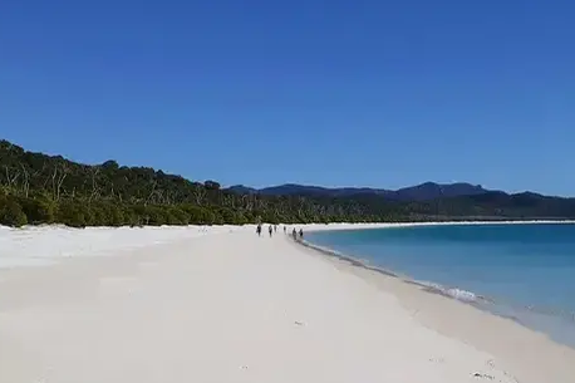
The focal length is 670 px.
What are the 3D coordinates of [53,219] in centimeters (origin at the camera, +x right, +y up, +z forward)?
(-1813, -220, 5456)

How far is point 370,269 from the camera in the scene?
28.7 metres

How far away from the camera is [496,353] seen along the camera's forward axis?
391 inches

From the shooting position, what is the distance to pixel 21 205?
52.3 m

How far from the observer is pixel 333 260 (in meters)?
34.1

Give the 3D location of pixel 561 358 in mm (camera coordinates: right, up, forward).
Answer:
(4160, -2531, 9862)

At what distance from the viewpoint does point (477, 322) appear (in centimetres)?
1333

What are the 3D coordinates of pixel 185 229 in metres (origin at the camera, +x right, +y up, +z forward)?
(-11.04, -4.19, 75.48)

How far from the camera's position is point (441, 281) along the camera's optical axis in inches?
924

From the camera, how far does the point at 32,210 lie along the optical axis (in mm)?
53313

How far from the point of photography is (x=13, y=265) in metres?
19.0

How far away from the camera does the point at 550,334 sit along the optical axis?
1219 cm
